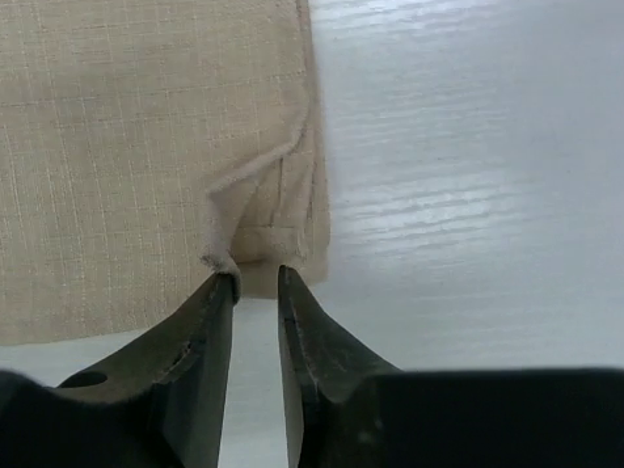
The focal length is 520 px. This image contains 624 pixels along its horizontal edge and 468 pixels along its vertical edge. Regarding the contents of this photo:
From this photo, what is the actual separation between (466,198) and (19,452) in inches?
6.28

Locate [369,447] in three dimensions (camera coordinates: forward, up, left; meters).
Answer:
(0.033, -0.013, -0.004)

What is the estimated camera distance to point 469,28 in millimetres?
157

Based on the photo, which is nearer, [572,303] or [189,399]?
[189,399]

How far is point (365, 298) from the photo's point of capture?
18.0 cm

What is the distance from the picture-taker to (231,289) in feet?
0.447

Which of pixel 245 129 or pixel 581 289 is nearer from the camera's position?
pixel 245 129

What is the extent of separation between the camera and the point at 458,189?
0.172 meters

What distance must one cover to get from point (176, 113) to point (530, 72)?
0.360ft

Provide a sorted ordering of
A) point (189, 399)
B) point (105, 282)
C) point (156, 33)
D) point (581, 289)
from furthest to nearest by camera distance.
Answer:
point (581, 289), point (105, 282), point (156, 33), point (189, 399)

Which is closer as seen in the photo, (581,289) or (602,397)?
(602,397)

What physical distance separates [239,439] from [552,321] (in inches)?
4.78

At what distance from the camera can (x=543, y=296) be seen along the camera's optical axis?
0.188 m

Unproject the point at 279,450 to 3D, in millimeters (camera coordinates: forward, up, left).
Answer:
(197, -81, 12)

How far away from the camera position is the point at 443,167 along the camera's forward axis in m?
0.169

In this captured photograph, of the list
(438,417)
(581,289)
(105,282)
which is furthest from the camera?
(581,289)

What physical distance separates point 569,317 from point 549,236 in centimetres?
3.3

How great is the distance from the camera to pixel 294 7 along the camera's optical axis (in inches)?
5.83

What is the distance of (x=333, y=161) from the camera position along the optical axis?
0.164 m

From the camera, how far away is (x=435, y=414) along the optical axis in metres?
0.033

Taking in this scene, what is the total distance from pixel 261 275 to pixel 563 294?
0.349ft

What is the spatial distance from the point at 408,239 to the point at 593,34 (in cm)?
8.4

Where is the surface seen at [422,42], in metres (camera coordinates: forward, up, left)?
(0.156, 0.058, -0.033)
